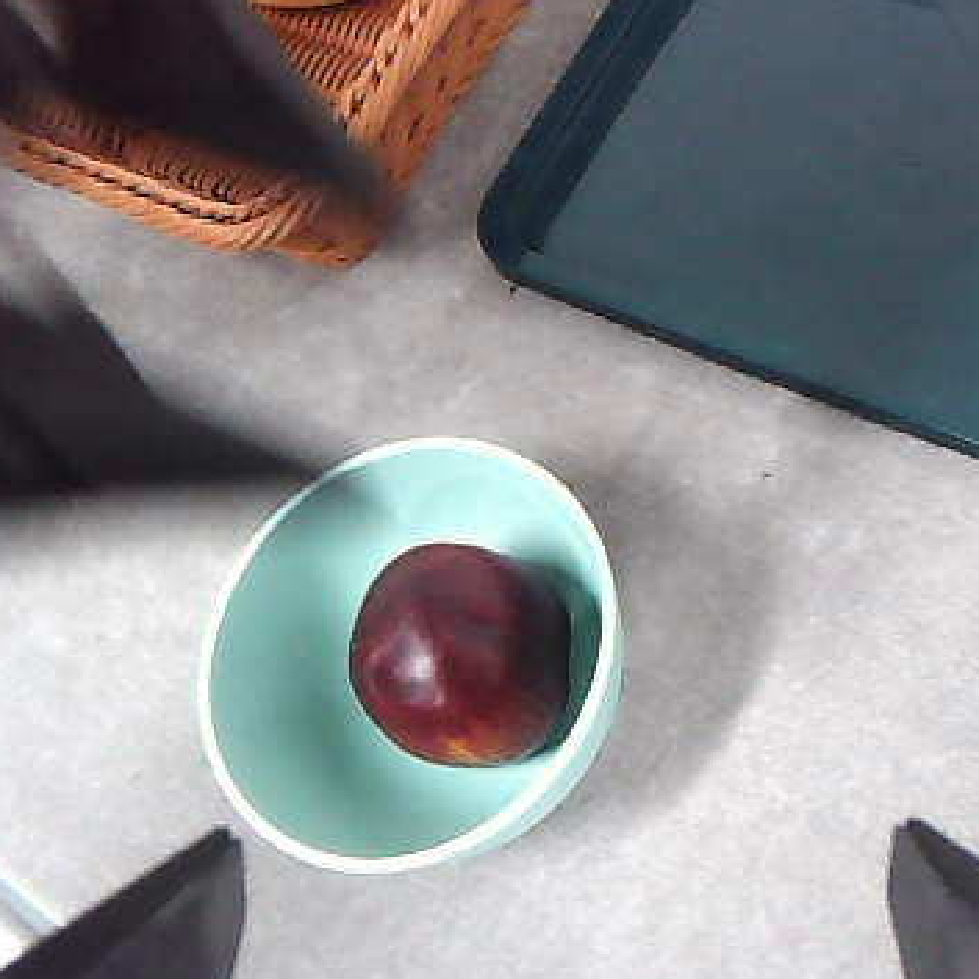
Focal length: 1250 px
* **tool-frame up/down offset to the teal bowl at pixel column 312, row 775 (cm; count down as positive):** 10
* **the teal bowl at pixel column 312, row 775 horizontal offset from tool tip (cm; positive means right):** -7
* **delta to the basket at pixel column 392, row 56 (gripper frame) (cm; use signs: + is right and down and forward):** [-6, -8, 33]
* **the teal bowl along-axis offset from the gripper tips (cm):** 19
